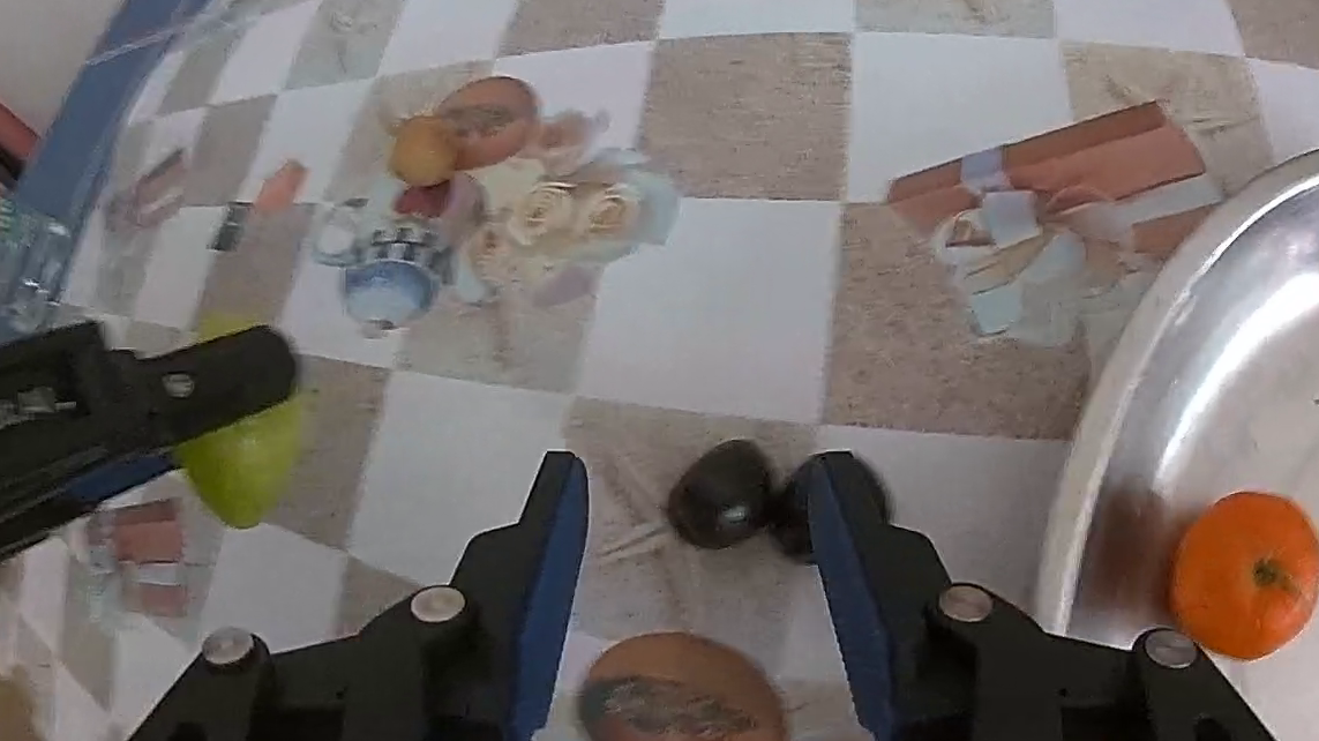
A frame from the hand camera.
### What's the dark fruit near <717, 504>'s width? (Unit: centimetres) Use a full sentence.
The estimated width of the dark fruit near <717, 504> is 2.5 cm.

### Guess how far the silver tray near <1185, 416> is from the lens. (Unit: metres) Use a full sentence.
The silver tray near <1185, 416> is at a depth of 0.134 m.

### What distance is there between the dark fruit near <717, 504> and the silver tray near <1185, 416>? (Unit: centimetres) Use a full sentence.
The distance of the dark fruit near <717, 504> from the silver tray near <1185, 416> is about 11.1 cm.

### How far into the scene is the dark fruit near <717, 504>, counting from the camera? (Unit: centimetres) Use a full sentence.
The camera is separated from the dark fruit near <717, 504> by 14.5 cm.

